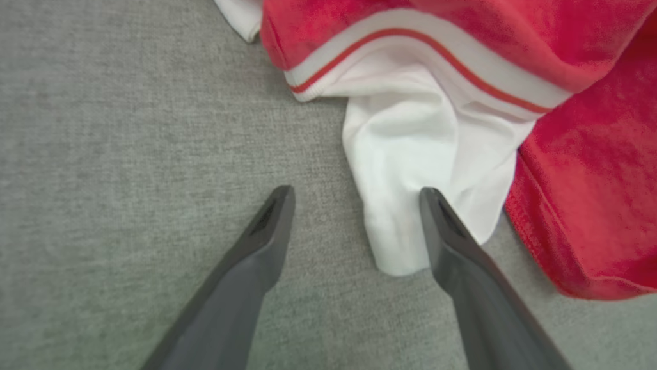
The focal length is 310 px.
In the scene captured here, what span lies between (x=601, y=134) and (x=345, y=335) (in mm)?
128

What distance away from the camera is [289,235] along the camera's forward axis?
0.299 ft

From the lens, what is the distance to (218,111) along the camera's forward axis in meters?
0.105

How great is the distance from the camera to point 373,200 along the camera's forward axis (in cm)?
10.3

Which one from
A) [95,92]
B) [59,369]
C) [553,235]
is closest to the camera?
[59,369]

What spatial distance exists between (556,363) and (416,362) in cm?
5.8

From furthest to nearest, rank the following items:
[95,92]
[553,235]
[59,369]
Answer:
[553,235]
[95,92]
[59,369]

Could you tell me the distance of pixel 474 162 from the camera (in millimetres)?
117

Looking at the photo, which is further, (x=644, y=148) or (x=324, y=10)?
(x=644, y=148)

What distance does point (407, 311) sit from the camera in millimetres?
106

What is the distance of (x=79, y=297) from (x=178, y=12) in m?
0.097

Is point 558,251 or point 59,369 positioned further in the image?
point 558,251

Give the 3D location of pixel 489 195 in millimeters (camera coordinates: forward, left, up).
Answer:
(118, -63, -4)

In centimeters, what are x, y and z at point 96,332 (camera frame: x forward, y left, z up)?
(7.9, 5.8, -3.7)

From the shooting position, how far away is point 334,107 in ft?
0.394

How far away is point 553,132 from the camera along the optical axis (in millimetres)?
124

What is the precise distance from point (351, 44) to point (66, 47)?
89 mm

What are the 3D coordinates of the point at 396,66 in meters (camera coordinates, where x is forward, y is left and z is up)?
(0.110, -0.025, 0.043)

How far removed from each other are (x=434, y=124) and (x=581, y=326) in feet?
0.384

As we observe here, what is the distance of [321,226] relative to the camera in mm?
104

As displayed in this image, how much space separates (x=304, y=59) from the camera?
0.100m

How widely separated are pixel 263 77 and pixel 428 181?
7.1cm
